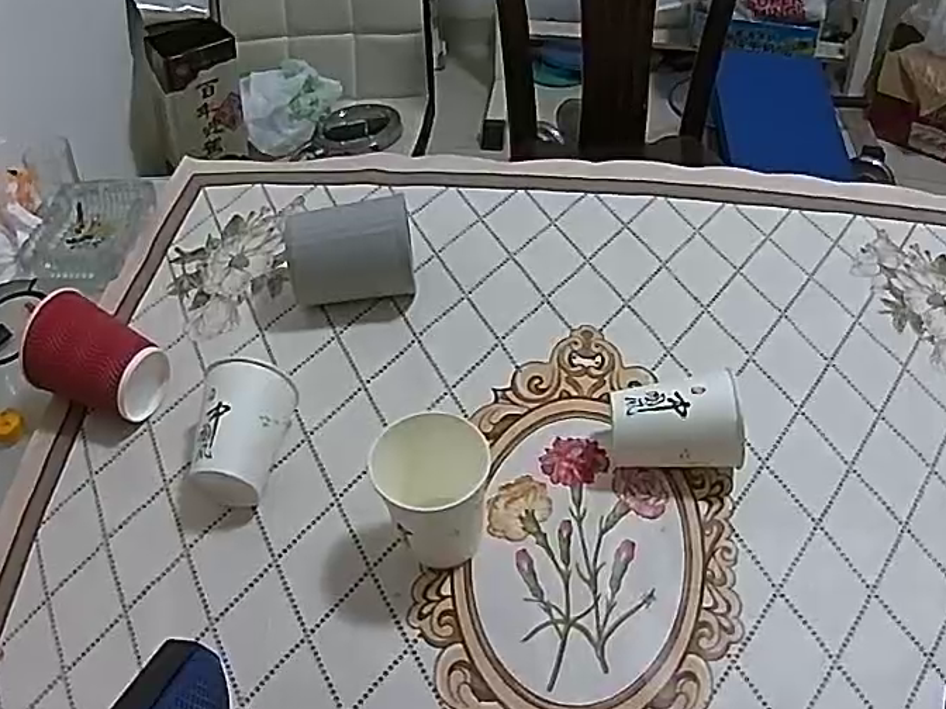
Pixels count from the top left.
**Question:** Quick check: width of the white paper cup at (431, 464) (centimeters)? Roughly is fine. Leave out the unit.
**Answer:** 7

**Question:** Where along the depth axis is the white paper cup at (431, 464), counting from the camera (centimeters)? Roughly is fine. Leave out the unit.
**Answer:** 51

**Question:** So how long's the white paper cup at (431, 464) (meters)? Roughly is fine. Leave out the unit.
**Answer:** 0.10

